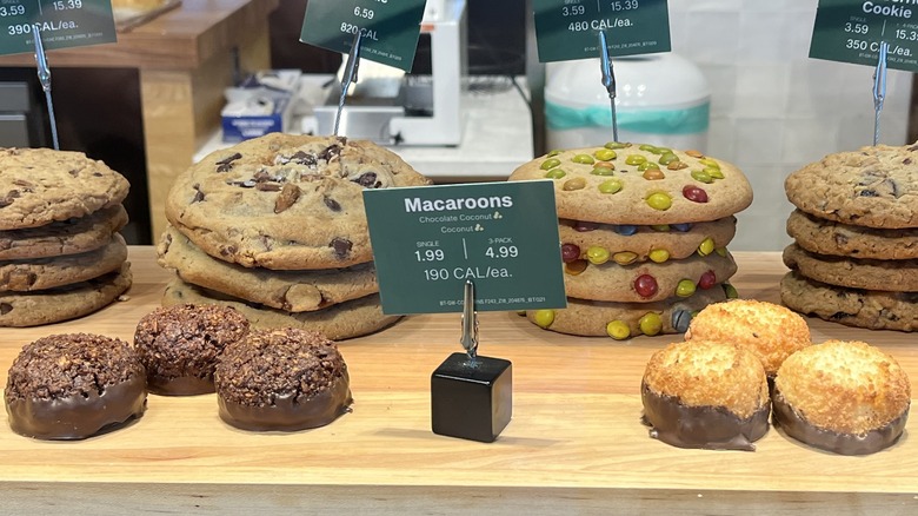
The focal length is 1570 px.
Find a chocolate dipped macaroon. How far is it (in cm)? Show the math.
Position in the image: (281, 381)
Opposite edges: (215, 383), (348, 378)
Span in the image = √((348 - 215)² + (383 - 378)²) = 133 px
Actual span ≈ 5.7 cm
Distance = focal length · actual span / span in the image = 1570 · 5.7 / 133 = 67.3 cm
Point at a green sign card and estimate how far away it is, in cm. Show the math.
Position in the image: (465, 246)
Opposite edges: (373, 244), (559, 249)
Span in the image = √((559 - 373)² + (249 - 244)²) = 186 px
Actual span ≈ 7.9 cm
Distance = focal length · actual span / span in the image = 1570 · 7.9 / 186 = 66.7 cm
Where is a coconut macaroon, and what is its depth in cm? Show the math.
Position in the image: (705, 396)
Opposite edges: (642, 383), (769, 409)
Span in the image = √((769 - 642)² + (409 - 383)²) = 130 px
Actual span ≈ 5.5 cm
Distance = focal length · actual span / span in the image = 1570 · 5.5 / 130 = 66.4 cm
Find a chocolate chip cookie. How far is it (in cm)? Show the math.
Position in the image: (286, 202)
Opposite edges: (166, 213), (427, 183)
Span in the image = √((427 - 166)² + (213 - 183)²) = 263 px
Actual span ≈ 13.2 cm
Distance = focal length · actual span / span in the image = 1570 · 13.2 / 263 = 78.8 cm
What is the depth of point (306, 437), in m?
0.67
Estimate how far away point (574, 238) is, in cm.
78.6
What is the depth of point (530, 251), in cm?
66.9
